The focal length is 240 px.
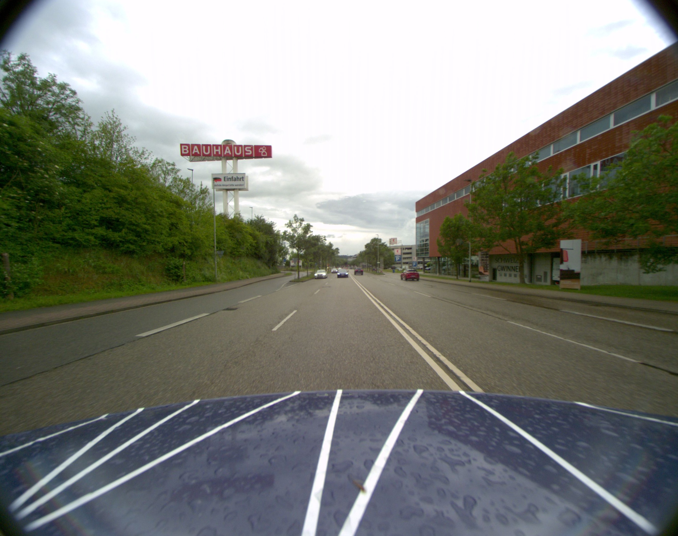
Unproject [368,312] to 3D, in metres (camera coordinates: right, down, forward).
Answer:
(1.05, 1.53, 8.82)

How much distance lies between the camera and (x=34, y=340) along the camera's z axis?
595 centimetres

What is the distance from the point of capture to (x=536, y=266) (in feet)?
94.4

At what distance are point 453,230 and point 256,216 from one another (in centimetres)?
3722

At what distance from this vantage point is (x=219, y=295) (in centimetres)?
1529

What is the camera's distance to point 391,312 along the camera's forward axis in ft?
27.9

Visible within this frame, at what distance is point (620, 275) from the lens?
694 inches

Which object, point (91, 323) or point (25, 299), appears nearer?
point (91, 323)

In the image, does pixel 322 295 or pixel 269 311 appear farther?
pixel 322 295

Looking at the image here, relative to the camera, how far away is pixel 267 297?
48.5ft

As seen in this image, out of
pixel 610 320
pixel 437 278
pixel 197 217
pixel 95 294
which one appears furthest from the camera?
pixel 437 278

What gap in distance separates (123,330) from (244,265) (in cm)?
2972

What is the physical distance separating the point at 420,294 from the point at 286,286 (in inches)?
528

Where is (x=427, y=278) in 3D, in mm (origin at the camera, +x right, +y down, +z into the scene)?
(12348, 1073, 33753)

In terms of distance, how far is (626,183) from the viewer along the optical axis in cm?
938

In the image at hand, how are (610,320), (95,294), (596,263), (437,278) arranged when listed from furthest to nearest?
(437,278), (596,263), (95,294), (610,320)

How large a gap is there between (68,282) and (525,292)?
81.6 feet

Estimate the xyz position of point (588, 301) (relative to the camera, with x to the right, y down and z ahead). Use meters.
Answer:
(11.17, 1.40, 10.71)

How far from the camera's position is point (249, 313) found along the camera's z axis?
30.6ft

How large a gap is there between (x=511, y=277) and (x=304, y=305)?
33.1m

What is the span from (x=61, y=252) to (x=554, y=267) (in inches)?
1596

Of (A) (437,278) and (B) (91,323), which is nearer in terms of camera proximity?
(B) (91,323)

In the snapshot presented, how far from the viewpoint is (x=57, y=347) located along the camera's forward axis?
5.51 metres
